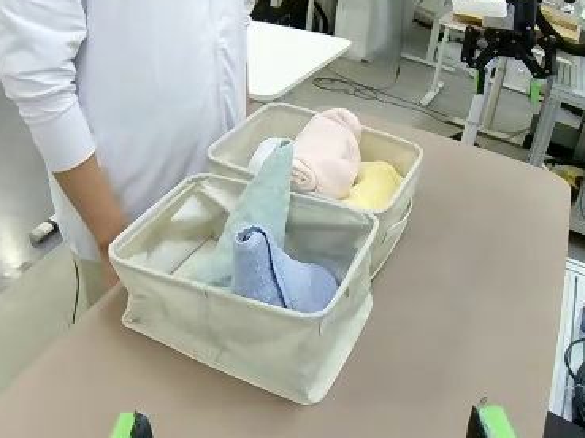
[request] Looking at this photo, what's the depth of the spot at <94, 24>?
[reply] About 72.0 cm
[request] Which has the lower depth value, the spot at <324, 337> or the spot at <387, 96>?
[reply] The spot at <324, 337>
[request] Out of the spot at <504, 151> and the spot at <238, 343>, which one is the farther away?
[reply] The spot at <504, 151>
[request] Kindly provide the distance between the spot at <438, 359> and the spot at <504, 151>.
[reply] About 308.3 cm
[request] How do the spot at <438, 359> and the spot at <19, 315> compare, which is closer to the camera?
[reply] The spot at <438, 359>
[request] I want to know how far the spot at <387, 96> is from the spot at <94, 24>.
[reply] About 346.0 cm
